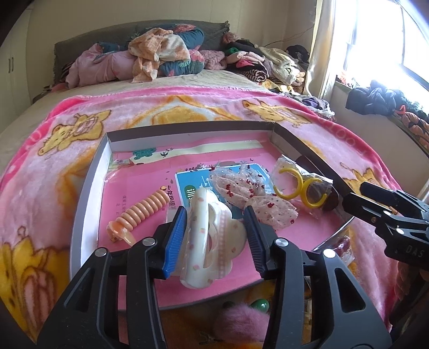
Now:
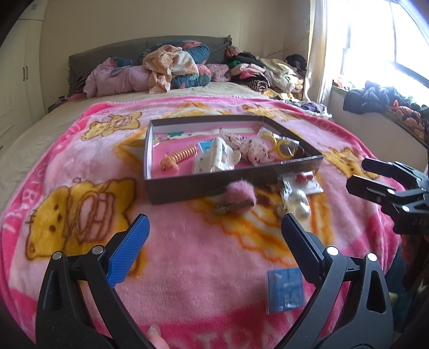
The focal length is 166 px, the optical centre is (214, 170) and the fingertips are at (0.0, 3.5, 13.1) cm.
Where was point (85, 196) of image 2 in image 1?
[24, 277]
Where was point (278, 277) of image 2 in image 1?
out of view
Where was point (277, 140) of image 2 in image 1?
[304, 177]
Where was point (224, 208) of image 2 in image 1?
[215, 343]
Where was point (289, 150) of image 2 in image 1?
[319, 194]
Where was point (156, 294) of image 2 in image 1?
out of view
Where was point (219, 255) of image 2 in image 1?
out of view
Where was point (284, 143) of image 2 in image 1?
[313, 183]
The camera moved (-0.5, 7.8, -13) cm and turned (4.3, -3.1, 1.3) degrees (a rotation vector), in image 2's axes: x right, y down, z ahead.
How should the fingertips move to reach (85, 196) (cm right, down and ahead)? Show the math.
In image 1: (24, 277)
Lens distortion: too large to triangulate
Depth by eye ≈ 17.7 cm
Right of the camera ≈ -17.9 cm
Down from the camera ≈ 3.6 cm
Offset = (right, down, depth) − fingertips = (-17.9, 3.6, 17.7) − (0.0, 3.5, 13.1) = (-17.9, 0.1, 4.6) cm
Between the fingers? no
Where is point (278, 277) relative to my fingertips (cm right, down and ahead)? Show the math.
In image 1: out of view, so can't triangulate
Depth by eye ≈ 11.1 cm
Right of the camera ≈ 5.4 cm
Down from the camera ≈ 9.0 cm
Offset = (right, down, depth) − fingertips = (5.4, 9.0, 11.1) − (0.0, 3.5, 13.1) = (5.4, 5.5, -2.0) cm
Between the fingers? no
